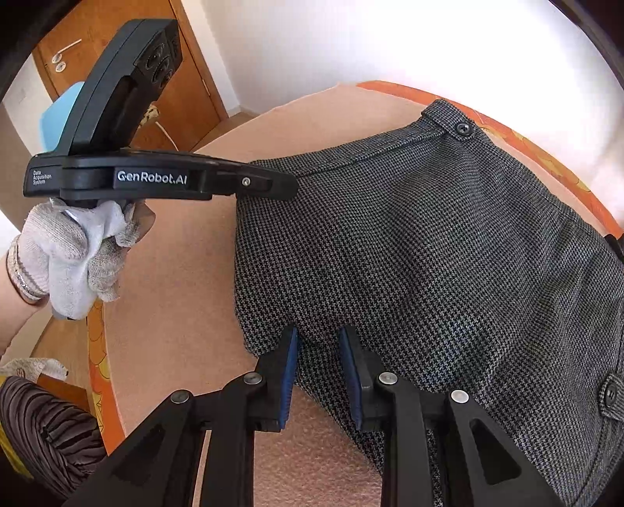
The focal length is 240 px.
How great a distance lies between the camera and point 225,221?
0.195 m

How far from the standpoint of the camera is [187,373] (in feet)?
0.429

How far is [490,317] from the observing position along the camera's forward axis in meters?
0.094

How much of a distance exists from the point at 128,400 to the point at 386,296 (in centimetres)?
19.5

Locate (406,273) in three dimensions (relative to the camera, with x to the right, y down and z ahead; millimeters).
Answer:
(46, 1, 115)

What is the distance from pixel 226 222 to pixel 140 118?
11.7 centimetres

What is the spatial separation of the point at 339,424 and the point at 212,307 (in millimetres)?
110

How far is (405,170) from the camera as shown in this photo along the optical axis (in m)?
0.164

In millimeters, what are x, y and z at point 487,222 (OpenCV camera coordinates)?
(116, -32, 129)

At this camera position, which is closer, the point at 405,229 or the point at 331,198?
the point at 405,229

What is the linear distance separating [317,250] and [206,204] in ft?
0.472

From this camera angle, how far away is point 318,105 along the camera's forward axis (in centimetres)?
31.1

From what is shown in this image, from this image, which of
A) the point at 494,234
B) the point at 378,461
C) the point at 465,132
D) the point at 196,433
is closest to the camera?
the point at 196,433

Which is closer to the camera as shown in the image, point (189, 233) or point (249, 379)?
point (249, 379)

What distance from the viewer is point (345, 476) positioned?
0.090 m

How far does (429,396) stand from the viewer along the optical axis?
66 millimetres

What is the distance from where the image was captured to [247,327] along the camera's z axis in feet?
0.411

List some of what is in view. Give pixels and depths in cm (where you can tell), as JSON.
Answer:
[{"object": "striped cushion", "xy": [43, 421]}, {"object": "pants", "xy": [429, 250], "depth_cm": 11.7}, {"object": "wooden door", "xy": [83, 55]}]
